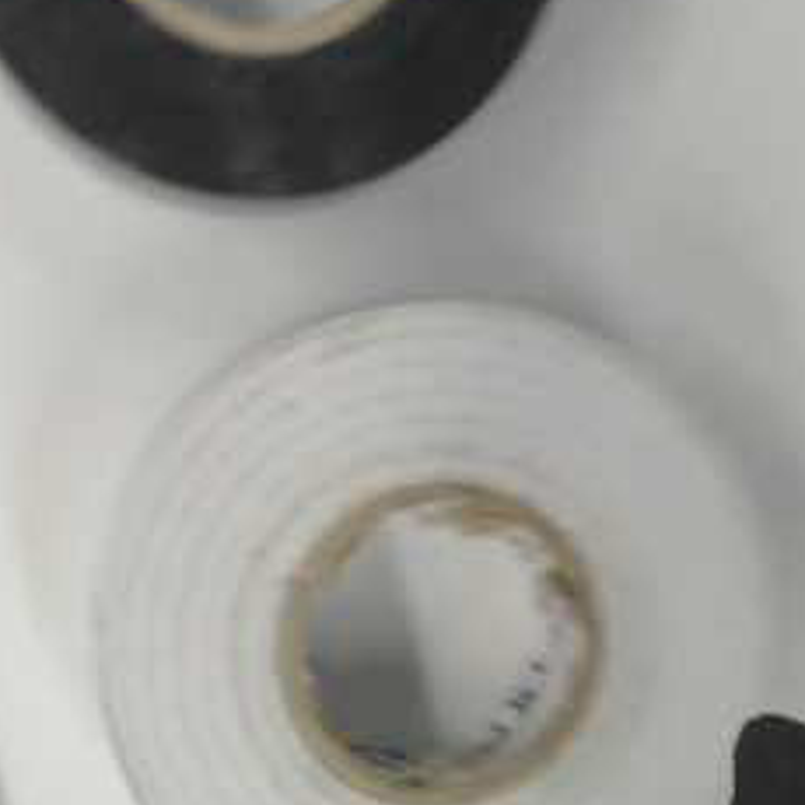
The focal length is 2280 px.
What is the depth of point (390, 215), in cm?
25.4
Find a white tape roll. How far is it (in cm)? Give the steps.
Position in the image: (432, 624)
Edges: (102, 684), (763, 585)
Apparent size = sqrt((763 - 102)^2 + (684 - 585)^2) = 668 px
Real size ≈ 7.3 cm
Distance = focal length * real size / apparent size = 2280 * 7.3 / 668 = 24.9 cm
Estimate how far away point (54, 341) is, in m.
0.252
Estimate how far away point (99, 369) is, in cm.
25.3
